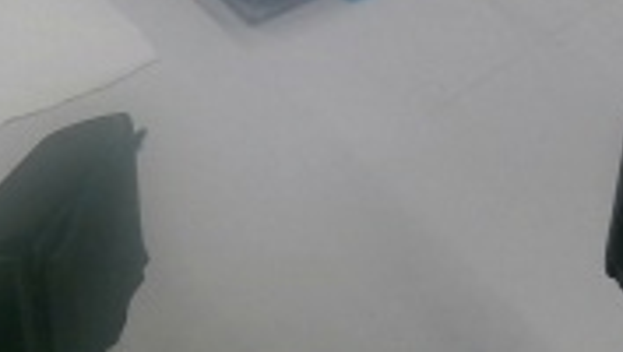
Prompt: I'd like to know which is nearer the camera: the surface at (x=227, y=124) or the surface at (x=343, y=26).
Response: the surface at (x=227, y=124)

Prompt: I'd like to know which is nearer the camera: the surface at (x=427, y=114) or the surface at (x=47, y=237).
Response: the surface at (x=47, y=237)

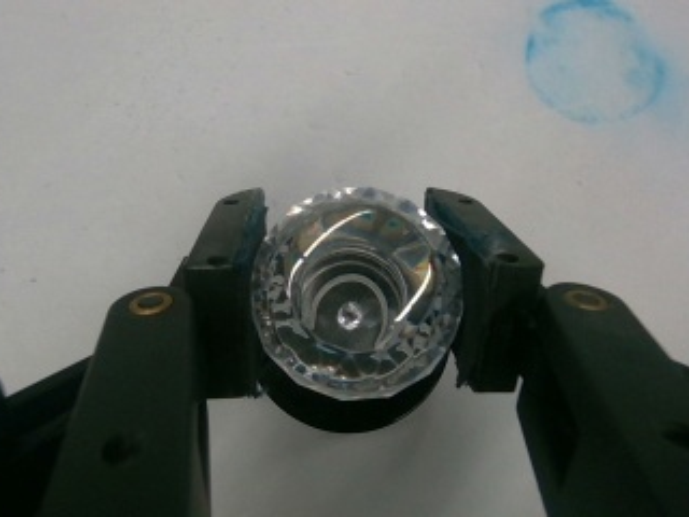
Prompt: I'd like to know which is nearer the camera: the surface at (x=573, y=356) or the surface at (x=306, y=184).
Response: the surface at (x=573, y=356)

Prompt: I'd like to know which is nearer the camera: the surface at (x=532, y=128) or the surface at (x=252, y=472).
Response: the surface at (x=252, y=472)

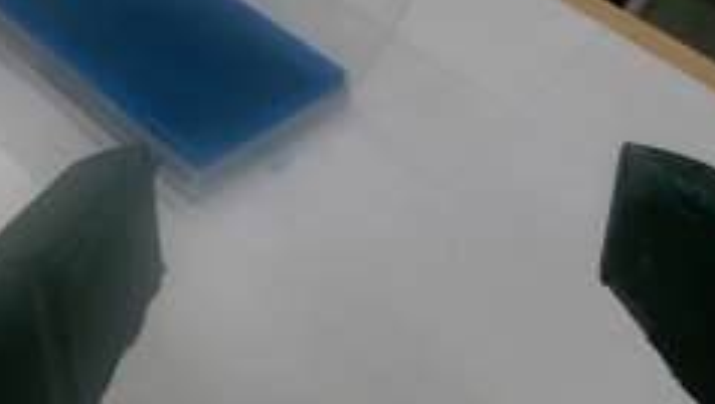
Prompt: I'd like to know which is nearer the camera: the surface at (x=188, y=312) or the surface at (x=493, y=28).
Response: the surface at (x=188, y=312)

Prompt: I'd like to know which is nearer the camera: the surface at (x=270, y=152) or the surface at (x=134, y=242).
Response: the surface at (x=134, y=242)

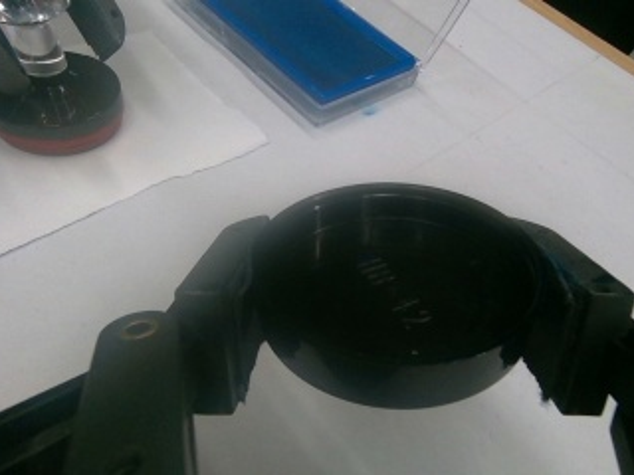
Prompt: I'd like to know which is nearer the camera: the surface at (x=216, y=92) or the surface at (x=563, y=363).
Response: the surface at (x=563, y=363)

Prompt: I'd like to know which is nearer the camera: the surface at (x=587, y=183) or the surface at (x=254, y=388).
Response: the surface at (x=254, y=388)

